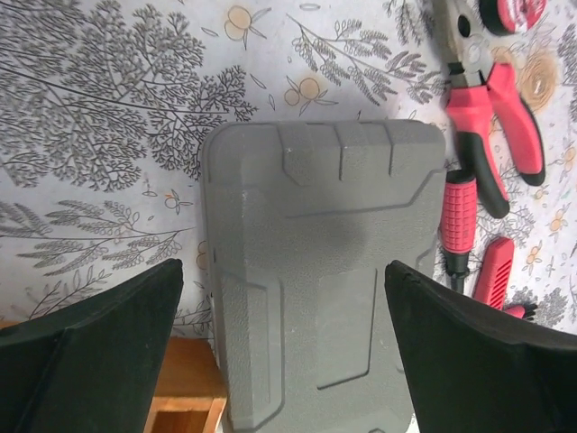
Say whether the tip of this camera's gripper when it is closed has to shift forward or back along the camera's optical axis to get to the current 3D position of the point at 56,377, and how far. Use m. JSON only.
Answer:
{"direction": "back", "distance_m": 0.082}

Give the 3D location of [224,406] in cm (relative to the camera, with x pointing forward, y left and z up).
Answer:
(16.1, 3.0, -8.6)

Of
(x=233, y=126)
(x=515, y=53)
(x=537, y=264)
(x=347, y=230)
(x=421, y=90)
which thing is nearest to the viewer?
(x=233, y=126)

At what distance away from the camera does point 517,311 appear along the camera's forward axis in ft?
0.99

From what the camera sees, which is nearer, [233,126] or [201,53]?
[233,126]

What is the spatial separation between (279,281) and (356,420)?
0.11m

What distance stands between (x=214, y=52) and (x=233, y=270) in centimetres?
10.0

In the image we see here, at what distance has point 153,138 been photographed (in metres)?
0.16

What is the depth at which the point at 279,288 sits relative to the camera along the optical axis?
6.05 inches

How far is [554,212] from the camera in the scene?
295mm

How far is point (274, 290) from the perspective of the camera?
0.15m

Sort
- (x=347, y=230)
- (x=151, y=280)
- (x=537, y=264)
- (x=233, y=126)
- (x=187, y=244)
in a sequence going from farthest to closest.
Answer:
(x=537, y=264) → (x=187, y=244) → (x=347, y=230) → (x=233, y=126) → (x=151, y=280)

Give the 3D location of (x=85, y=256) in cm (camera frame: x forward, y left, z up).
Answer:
(16.4, 9.7, -1.7)

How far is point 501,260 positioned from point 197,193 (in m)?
0.23

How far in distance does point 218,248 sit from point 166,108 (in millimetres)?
70

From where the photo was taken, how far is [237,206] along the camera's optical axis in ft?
0.45

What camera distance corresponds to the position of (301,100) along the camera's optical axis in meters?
0.18

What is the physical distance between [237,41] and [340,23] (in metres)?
0.06

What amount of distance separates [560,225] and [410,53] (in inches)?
8.71

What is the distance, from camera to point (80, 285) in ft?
0.55

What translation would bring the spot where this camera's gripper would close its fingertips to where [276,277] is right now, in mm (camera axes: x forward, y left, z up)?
(2, 2, -6)

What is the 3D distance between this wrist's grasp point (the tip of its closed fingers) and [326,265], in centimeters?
2.3

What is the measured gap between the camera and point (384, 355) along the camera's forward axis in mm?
191

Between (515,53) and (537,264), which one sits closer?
(515,53)

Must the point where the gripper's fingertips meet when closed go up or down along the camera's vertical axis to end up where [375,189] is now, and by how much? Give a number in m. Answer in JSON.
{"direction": "up", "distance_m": 0.033}

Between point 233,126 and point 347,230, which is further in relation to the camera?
point 347,230

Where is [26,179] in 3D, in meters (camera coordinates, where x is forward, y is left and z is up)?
(0.147, 0.112, 0.017)
